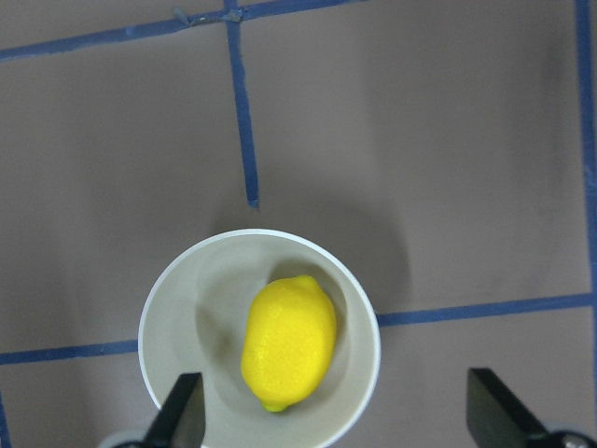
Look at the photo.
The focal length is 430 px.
* **gap fingertips the lemon:** 13.2 cm
